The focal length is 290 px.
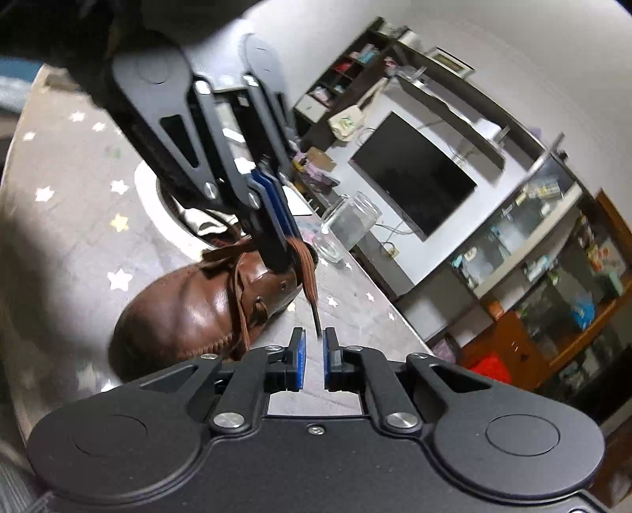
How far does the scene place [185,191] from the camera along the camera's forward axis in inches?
4.59

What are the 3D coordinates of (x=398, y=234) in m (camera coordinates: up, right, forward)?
(0.230, 0.686, 2.422)

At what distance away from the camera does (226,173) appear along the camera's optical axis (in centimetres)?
12.4

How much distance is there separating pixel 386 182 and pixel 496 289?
1284 mm

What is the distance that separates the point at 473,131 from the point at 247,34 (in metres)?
2.300

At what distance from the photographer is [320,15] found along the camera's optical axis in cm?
181.1

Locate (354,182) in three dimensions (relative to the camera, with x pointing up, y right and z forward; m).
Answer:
(0.721, 0.345, 2.615)

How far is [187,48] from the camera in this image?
0.323 feet

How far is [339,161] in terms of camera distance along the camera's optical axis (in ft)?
8.852

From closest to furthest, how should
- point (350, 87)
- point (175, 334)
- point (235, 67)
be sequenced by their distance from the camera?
point (235, 67), point (175, 334), point (350, 87)

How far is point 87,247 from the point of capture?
0.213 meters

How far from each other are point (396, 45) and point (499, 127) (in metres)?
1.161

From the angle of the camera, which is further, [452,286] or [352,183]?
[352,183]

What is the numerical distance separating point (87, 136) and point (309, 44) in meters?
2.428

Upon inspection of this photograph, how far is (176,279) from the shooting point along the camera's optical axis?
0.217 m

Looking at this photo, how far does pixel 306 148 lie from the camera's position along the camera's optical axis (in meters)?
2.662

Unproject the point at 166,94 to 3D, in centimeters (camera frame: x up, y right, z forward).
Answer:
(6.7, -6.1, 9.4)

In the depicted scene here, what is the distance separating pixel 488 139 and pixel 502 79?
63.7cm

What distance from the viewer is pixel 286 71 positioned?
2164 millimetres

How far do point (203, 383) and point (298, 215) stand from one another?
0.578m

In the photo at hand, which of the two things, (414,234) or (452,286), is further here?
(414,234)

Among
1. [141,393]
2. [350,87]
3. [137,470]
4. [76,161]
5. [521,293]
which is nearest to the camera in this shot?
[137,470]

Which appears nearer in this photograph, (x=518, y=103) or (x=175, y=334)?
(x=175, y=334)
